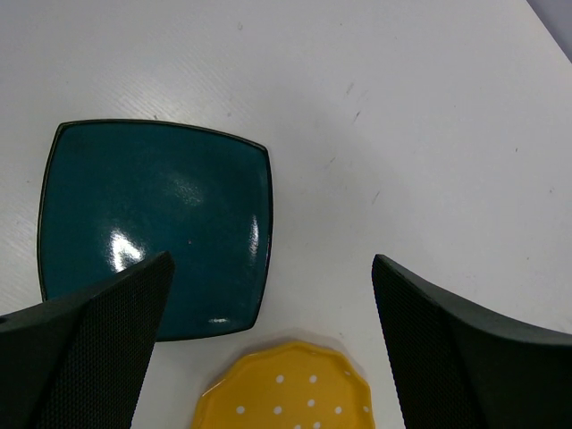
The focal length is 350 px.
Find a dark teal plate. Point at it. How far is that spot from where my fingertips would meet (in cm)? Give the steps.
Where the fingertips would meet: at (270, 258), depth ≈ 14.9 cm
Dark teal plate: at (136, 189), depth ≈ 29.3 cm
Ahead = object depth − fingertip depth = 29.3 − 14.9 = 14.4 cm
Right of the fingertips ≈ -11.9 cm
Down from the fingertips ≈ -4.0 cm
Distance = √(ahead² + right² + down²) = √(14.4² + (-11.9)² + (-4.0)²) = 19.1 cm
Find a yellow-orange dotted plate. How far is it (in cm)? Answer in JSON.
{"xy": [297, 384], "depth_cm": 35.3}
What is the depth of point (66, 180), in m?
0.278
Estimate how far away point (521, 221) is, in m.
0.435
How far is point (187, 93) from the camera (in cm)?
31.5
